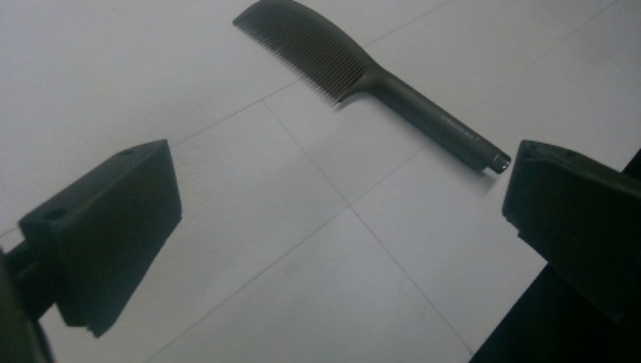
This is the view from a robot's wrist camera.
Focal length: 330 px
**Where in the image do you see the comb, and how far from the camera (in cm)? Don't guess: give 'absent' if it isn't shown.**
(363, 68), 24cm

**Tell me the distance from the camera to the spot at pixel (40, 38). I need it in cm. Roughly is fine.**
around 21cm

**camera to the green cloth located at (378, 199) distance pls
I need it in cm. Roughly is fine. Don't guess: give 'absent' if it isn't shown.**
absent

